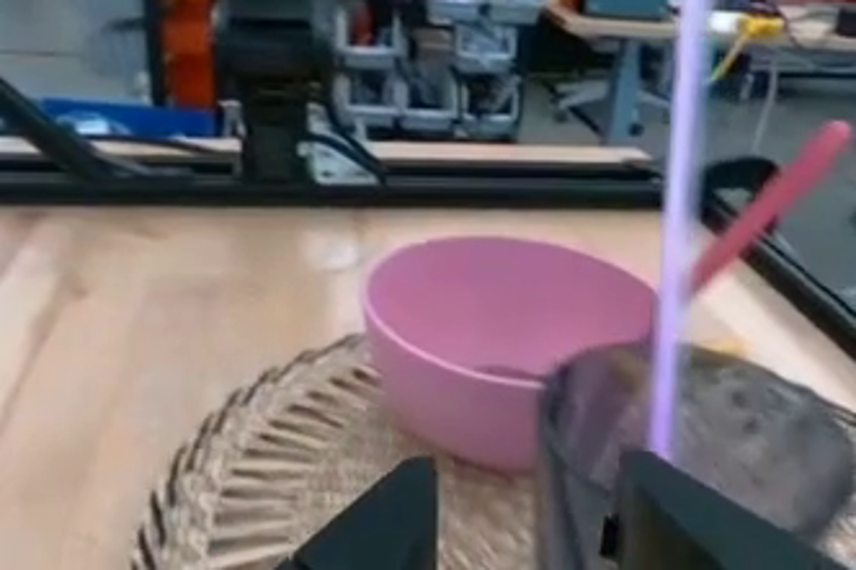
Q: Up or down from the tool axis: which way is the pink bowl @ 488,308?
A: Down
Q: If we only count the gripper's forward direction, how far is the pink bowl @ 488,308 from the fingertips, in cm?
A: Roughly 33.1 centimetres
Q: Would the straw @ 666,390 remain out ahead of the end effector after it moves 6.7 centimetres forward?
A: Yes
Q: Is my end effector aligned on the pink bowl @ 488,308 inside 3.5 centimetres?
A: No
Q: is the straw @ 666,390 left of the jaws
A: No
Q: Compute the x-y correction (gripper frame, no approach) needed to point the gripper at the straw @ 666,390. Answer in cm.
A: Right by 5.9 centimetres / down by 4.7 centimetres
